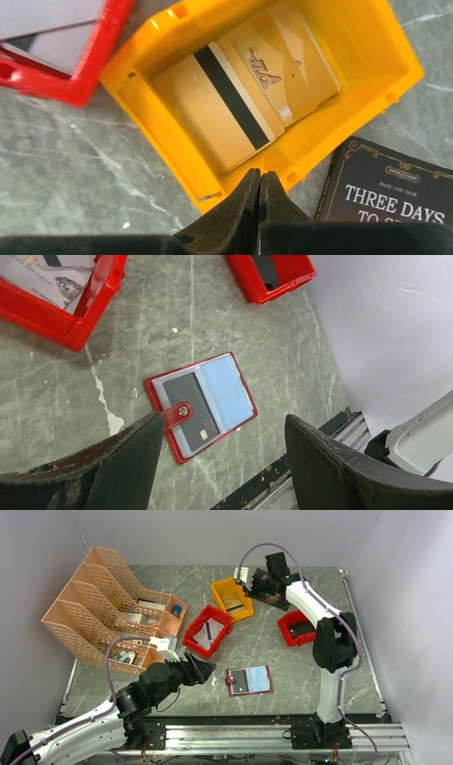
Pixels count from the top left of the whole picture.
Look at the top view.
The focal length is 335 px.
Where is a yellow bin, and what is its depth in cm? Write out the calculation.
Location: (370, 28)
Edge pixels: (149, 140), (393, 12)
Apparent span = sqrt((393 - 149)**2 + (140 - 12)**2) = 276 px
Real span ~ 18.0 cm
Distance = focal length * real span / apparent span = 335 * 18.0 / 276 = 21.8 cm
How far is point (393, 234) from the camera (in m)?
0.034
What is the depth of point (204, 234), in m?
0.078
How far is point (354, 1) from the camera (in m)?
0.226
